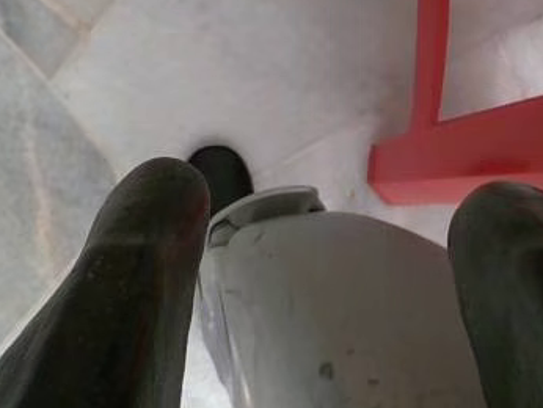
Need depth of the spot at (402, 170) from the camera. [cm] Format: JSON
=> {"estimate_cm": 55.9}
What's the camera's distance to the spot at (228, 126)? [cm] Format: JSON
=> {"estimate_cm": 62.4}
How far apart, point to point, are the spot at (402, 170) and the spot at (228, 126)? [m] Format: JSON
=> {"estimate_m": 0.176}
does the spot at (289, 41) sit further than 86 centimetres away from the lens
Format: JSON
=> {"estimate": false}
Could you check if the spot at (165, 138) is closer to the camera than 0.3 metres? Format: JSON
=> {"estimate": false}
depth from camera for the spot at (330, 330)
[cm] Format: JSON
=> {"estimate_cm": 13.1}
